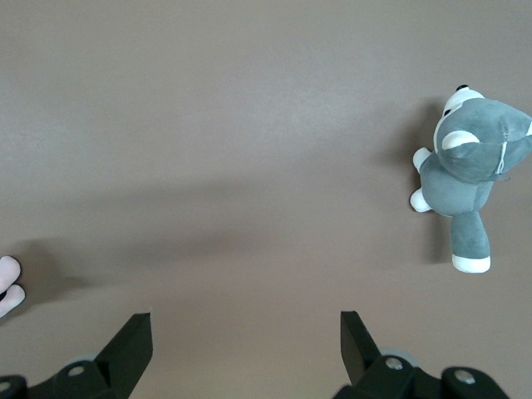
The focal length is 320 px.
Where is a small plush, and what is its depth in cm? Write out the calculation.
Location: (13, 291)
Opposite edges: (12, 258), (12, 308)
Size in pixels = 308 - 258 = 50 px
True size ~ 8.7 cm
Distance from the camera = focal length * true size / size in pixels = 320 * 8.7 / 50 = 55.7 cm
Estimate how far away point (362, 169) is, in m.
0.55
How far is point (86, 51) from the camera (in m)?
0.51
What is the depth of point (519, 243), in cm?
58.1
